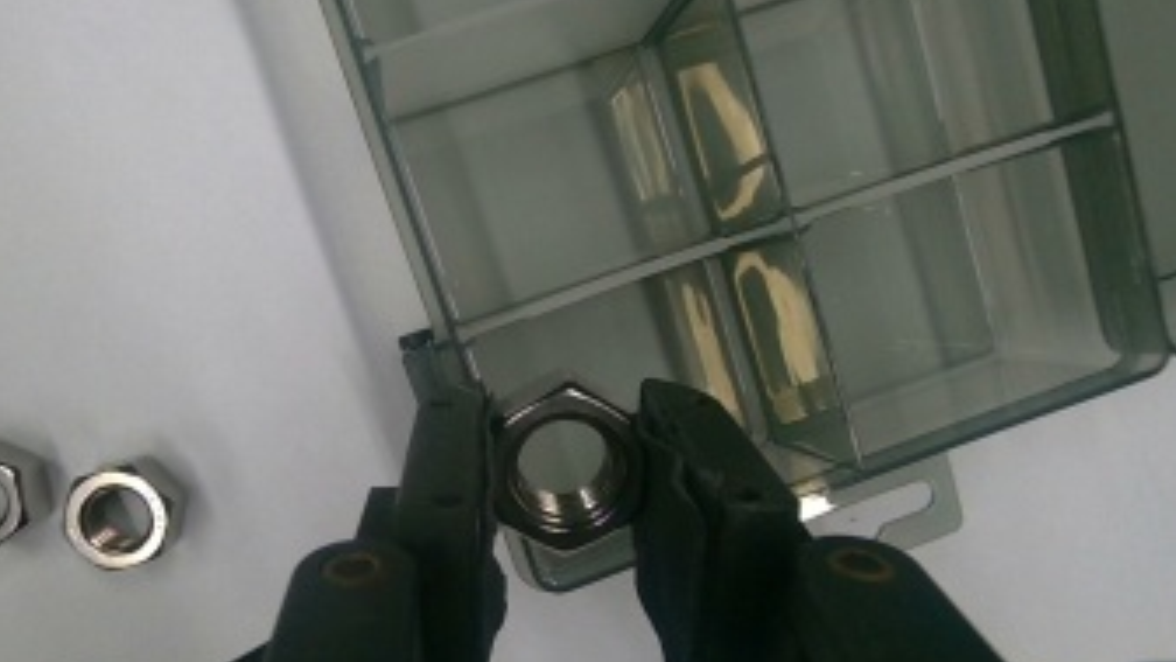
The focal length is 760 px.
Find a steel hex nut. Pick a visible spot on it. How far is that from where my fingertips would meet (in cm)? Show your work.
Where the fingertips would meet: at (559, 440), depth ≈ 11.2 cm
Steel hex nut: at (568, 516), depth ≈ 10.6 cm
Ahead = object depth - fingertip depth = 10.6 - 11.2 = -0.6 cm
Right of the fingertips ≈ 0.1 cm
Down from the fingertips ≈ 1.0 cm
Total distance = √(ahead² + right² + down²) = √((-0.6)² + 0.1² + 1.0²) = 1.2 cm
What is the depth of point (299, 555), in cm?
17.3
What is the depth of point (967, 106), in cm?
17.6
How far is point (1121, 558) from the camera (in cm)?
19.5
